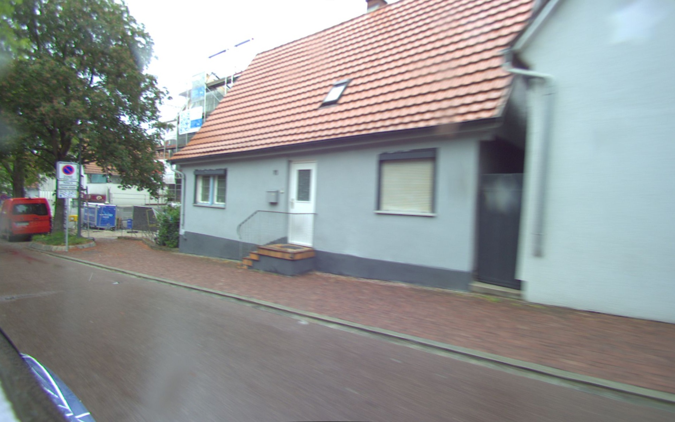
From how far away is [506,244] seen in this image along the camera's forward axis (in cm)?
557

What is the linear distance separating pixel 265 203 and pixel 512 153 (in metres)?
5.99

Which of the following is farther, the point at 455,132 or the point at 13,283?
the point at 13,283

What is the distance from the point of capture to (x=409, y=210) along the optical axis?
659 centimetres

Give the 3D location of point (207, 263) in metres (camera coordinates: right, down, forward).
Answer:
(-3.58, 1.49, 10.06)

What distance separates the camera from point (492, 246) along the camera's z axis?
574 cm

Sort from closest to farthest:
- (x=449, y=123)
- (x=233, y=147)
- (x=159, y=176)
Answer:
(x=449, y=123) < (x=233, y=147) < (x=159, y=176)

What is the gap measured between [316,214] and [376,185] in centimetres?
176

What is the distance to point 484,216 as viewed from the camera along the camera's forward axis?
5.86m

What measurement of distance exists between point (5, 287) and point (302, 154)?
6.77 m

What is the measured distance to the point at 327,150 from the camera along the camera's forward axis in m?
7.95

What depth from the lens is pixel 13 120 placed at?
13.4 meters

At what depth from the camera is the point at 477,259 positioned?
19.3ft

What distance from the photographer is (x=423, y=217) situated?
20.9 ft

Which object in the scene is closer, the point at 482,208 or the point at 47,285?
the point at 482,208

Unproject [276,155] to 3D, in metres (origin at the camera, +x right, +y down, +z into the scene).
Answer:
(-1.44, -1.36, 9.06)

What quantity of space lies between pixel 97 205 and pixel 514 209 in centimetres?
3618

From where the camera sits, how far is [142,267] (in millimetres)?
9769

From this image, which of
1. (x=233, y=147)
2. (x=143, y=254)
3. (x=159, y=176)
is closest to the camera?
(x=233, y=147)

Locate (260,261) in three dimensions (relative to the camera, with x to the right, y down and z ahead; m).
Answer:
(-1.71, 1.19, 8.31)

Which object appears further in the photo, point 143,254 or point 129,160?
point 129,160

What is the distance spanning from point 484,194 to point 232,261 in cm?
705

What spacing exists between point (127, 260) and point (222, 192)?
3.91 m
